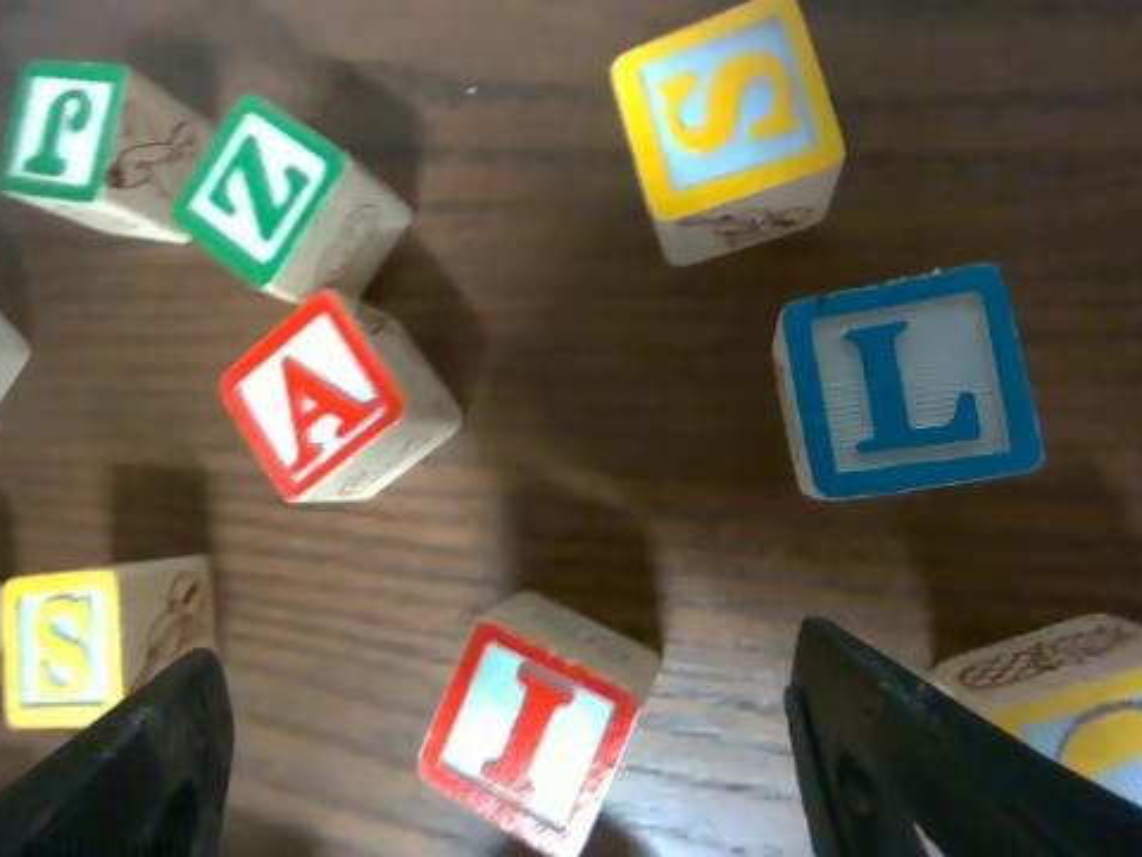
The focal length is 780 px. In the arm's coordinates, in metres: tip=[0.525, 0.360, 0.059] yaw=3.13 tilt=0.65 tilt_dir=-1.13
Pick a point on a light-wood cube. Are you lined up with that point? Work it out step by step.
Light-wood cube: at (553, 679)
Spot straight below the gripper: (548, 669)
Gap right in the picture ≈ 0.001 m
Gap up in the picture ≈ -0.001 m
Picture right, in the arm's axes = (cos(yaw), sin(yaw)) = (cos(3.13), sin(3.13)) = (-1.000, 0.012)
Picture up, in the arm's axes = (-sin(yaw), cos(yaw)) = (-0.012, -1.000)
Move = gap right · picture right + gap up · picture up = 0.001 · (-1.000, 0.012) + (-0.001) · (-0.012, -1.000) = (-0.001, 0.001) m
New position = tip + move = (0.525, 0.360) + (-0.001, 0.001) = (0.524, 0.361) m
Distance to move = √((-0.001)² + 0.001²) = 0.001 m
Lined up (within 0.02 m)? 0.001 < 0.02, so yes
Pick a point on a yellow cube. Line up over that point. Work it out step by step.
Yellow cube: at (1124, 703)
Spot straight below the gripper: (548, 669)
Gap right in the picture ≈ 0.077 m
Gap up in the picture ≈ 0.000 m
Picture right, in the arm's axes = (cos(yaw), sin(yaw)) = (cos(3.13), sin(3.13)) = (-1.000, 0.012)
Picture up, in the arm's axes = (-sin(yaw), cos(yaw)) = (-0.012, -1.000)
Move = gap right · picture right + gap up · picture up = 0.077 · (-1.000, 0.012) + 0.000 · (-0.012, -1.000) = (-0.077, 0.001) m
New position = tip + move = (0.525, 0.360) + (-0.077, 0.001) = (0.448, 0.361) m
Distance to move = √((-0.077)² + 0.001²) = 0.077 m
Lined up to begin with (within 0.02 m)? 0.077 ≥ 0.02, so no
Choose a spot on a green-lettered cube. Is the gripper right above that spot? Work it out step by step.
Green-lettered cube: at (289, 210)
Spot straight below the gripper: (548, 669)
Gap right in the picture ≈ -0.048 m
Gap up in the picture ≈ 0.081 m
Picture right, in the arm's axes = (cos(yaw), sin(yaw)) = (cos(3.13), sin(3.13)) = (-1.000, 0.012)
Picture up, in the arm's axes = (-sin(yaw), cos(yaw)) = (-0.012, -1.000)
Move = gap right · picture right + gap up · picture up = -0.048 · (-1.000, 0.012) + 0.081 · (-0.012, -1.000) = (0.047, -0.082) m
New position = tip + move = (0.525, 0.360) + (0.047, -0.082) = (0.572, 0.278) m
Distance to move = √(0.047² + (-0.082)²) = 0.095 m
Lined up (within 0.02 m)? 0.095 ≥ 0.02, so no
